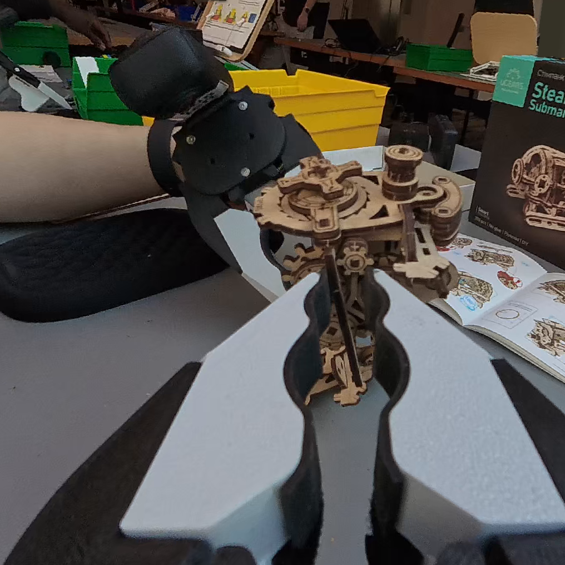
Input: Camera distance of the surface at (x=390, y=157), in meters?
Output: About 0.146 meters.
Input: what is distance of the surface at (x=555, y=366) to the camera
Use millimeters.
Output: About 274 millimeters.
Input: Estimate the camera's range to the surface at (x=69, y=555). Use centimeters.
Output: About 6.4 centimeters.
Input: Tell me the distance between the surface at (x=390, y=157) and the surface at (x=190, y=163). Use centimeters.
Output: About 18.9 centimeters.
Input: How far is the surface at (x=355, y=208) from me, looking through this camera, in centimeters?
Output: About 15.0 centimeters.
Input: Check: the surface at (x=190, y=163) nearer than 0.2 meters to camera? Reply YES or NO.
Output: NO.
